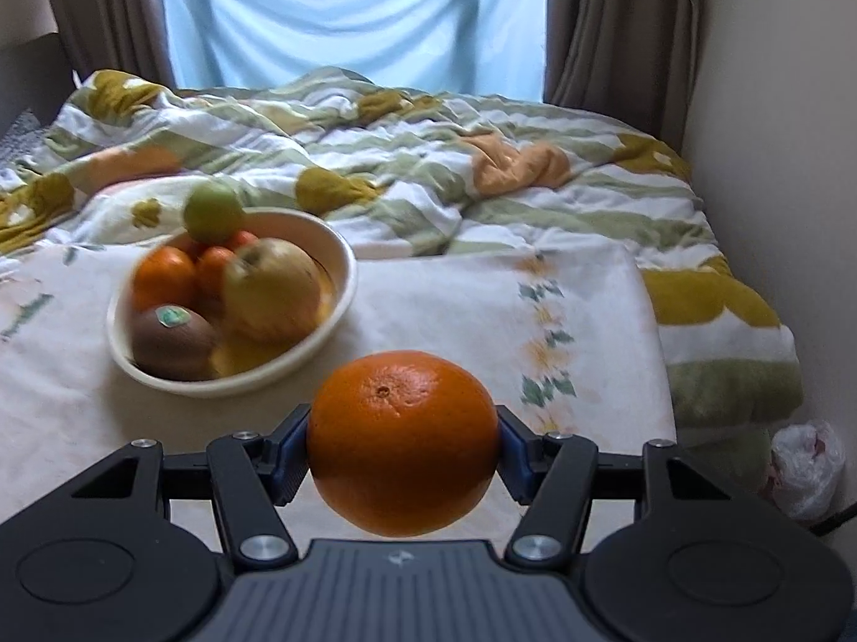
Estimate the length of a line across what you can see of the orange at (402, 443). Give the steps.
Real size ≈ 4.8 cm
Opposite edges: (307, 443), (498, 443)
Apparent size = 498 - 307 = 191 px
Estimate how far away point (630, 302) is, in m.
0.327
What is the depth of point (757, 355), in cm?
39.8
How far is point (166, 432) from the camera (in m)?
0.268
